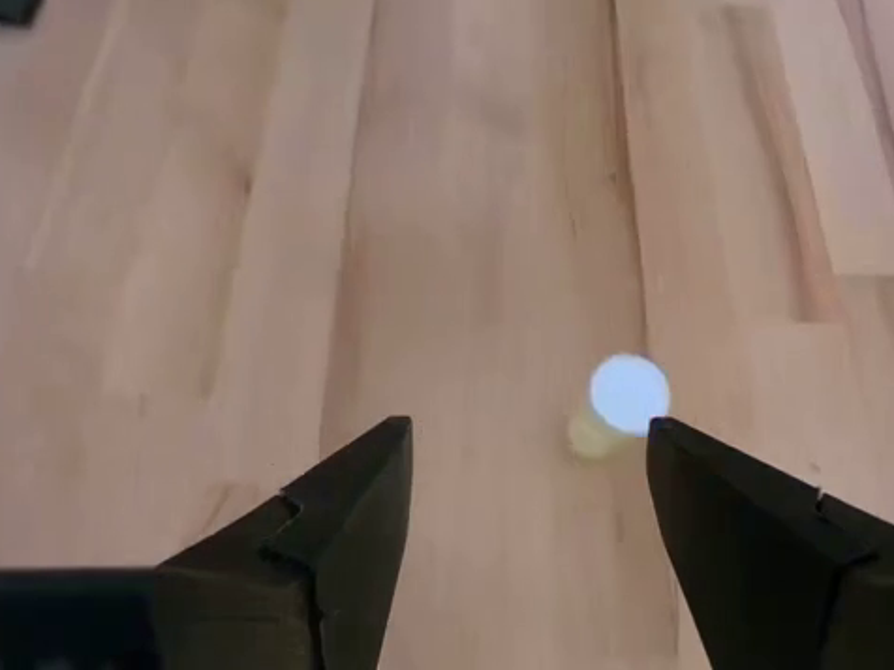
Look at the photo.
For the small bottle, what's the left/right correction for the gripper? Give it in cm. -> 3.7 to the right
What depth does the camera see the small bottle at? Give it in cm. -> 19.9
